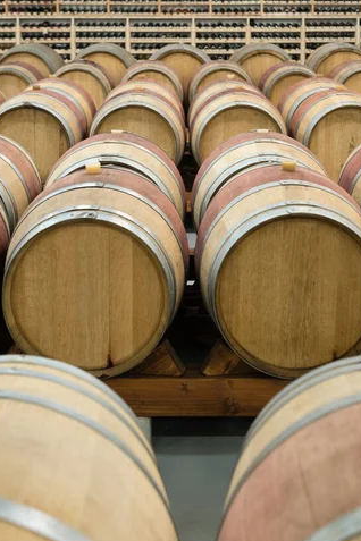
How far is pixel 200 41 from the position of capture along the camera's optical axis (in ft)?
37.3

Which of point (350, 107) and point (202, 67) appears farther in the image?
point (202, 67)

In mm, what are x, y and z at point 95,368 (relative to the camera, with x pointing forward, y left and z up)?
(3055, 312, -360)

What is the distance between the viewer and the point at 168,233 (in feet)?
10.2

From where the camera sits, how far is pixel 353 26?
12.0 meters

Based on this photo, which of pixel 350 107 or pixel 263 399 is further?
pixel 350 107

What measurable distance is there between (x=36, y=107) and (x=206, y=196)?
1.96 m

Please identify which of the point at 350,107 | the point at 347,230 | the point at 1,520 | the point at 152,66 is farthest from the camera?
the point at 152,66

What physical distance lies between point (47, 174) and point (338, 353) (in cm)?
282

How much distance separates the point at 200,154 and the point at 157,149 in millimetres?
1024

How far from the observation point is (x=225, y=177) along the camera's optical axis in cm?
362

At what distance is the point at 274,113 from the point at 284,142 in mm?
1198

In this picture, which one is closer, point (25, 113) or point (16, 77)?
point (25, 113)

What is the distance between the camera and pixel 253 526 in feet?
4.85

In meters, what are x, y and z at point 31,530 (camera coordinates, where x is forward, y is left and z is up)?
(1.27, 0.23, -0.40)

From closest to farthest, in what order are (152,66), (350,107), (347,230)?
(347,230)
(350,107)
(152,66)

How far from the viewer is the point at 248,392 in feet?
10.4

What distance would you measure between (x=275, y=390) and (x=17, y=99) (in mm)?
3018

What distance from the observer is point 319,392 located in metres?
1.68

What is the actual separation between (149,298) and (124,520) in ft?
5.12

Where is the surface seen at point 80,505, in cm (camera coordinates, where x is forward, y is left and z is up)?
(139, 17, -39)

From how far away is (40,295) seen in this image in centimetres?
300

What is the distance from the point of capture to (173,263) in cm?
303
